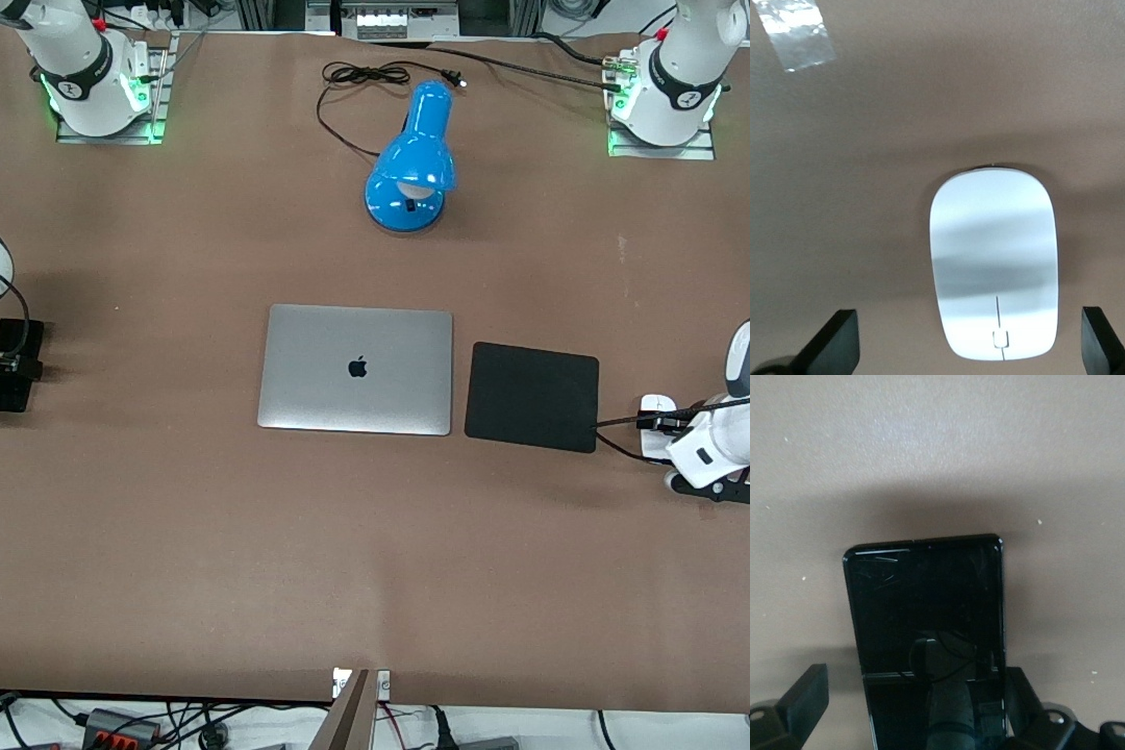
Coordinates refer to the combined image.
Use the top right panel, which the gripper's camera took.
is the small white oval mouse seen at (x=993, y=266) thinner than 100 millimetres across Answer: yep
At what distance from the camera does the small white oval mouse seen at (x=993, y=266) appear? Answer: 183 millimetres
